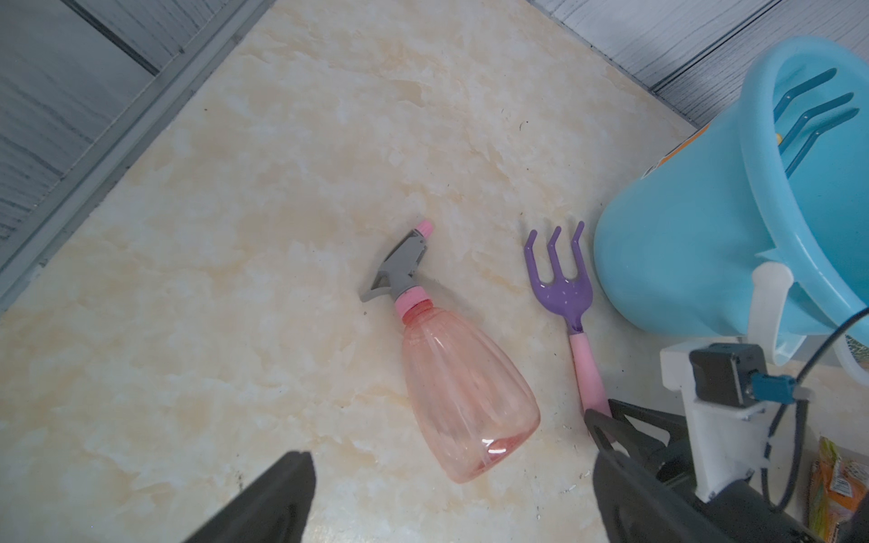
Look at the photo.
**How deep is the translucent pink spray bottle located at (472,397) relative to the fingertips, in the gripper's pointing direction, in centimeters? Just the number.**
9

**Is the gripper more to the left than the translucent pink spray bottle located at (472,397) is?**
Yep.

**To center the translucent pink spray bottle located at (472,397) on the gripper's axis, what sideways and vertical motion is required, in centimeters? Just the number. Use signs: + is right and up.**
2, -7

